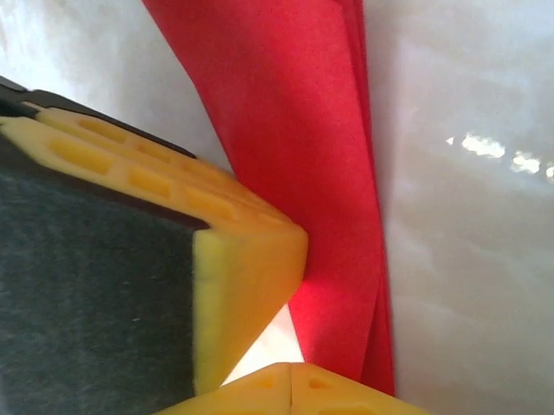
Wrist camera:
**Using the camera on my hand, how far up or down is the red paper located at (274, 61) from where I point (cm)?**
up: 6.9 cm

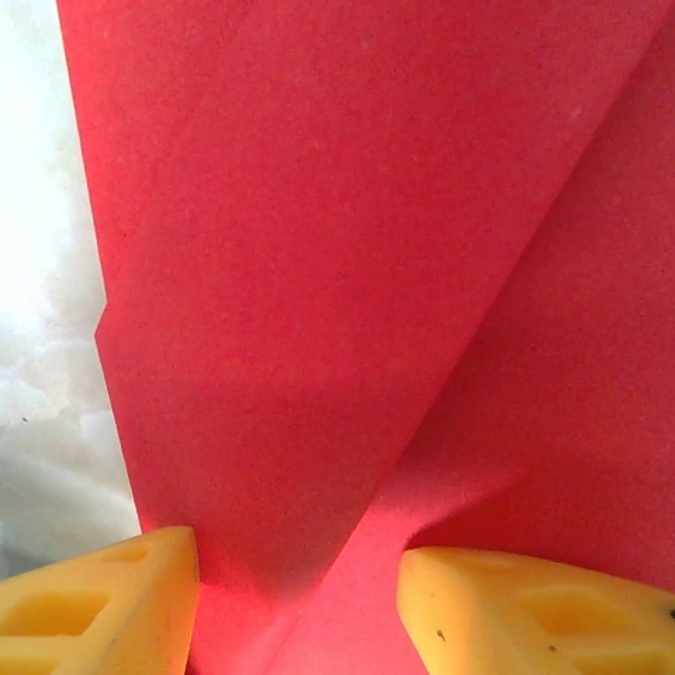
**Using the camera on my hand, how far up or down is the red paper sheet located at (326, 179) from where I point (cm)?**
up: 6.2 cm

